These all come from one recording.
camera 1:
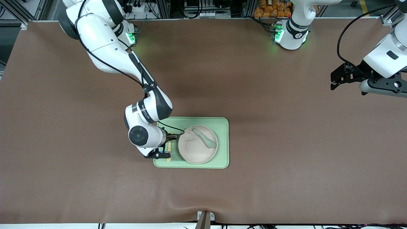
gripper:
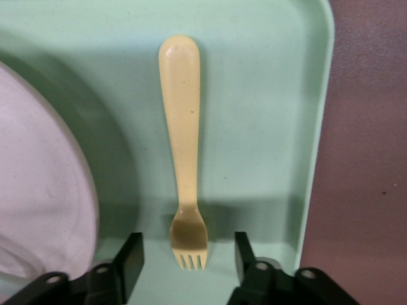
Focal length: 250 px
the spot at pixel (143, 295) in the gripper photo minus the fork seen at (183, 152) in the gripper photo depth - 0.052 m
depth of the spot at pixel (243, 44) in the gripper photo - 0.129 m
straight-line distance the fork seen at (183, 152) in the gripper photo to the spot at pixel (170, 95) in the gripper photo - 0.034 m
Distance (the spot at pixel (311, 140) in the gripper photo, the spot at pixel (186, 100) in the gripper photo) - 0.073 m
